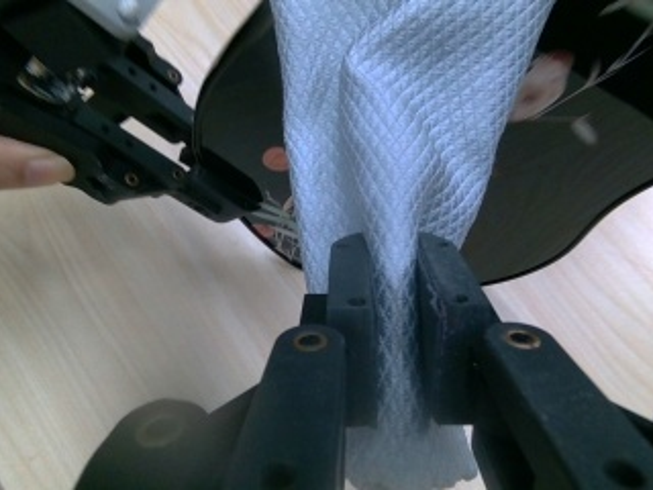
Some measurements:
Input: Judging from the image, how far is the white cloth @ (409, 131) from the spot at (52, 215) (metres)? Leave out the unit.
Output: 0.281
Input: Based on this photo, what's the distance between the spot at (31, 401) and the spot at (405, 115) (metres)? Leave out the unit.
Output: 0.277
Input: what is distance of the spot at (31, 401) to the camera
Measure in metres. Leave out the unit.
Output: 0.262
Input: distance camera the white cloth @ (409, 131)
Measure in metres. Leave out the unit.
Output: 0.090
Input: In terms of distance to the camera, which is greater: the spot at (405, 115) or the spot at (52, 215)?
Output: spot at (52, 215)
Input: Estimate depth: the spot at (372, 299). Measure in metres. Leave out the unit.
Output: 0.078
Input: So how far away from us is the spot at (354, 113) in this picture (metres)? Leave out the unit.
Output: 0.092
